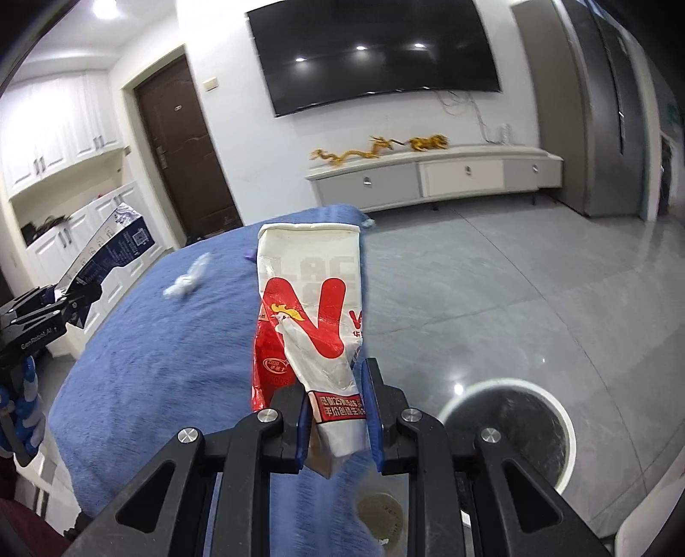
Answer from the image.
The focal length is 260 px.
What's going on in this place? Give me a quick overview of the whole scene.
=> A black gripper is holding up a red and white wrapper beside a table covered with a blue cloth, while another gripper at the left holds a dark blue and white package. An open bin with a white rim stands on the shiny grey tiled floor. Behind them are a large wall-mounted TV, a long low cabinet with a golden dragon-like ornament on it, a brown door and white kitchen cabinets.
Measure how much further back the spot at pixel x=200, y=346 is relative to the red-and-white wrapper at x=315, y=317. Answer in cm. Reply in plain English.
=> Just about 16.8 cm.
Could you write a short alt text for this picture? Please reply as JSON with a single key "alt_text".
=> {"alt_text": "Robot grippers lifting packaging in a home with a blue cloth-covered table, a wall-mounted TV and a grey tiled floor."}
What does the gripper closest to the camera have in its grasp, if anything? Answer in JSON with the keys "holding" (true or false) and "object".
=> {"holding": true, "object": "red and white plastic wrapper"}
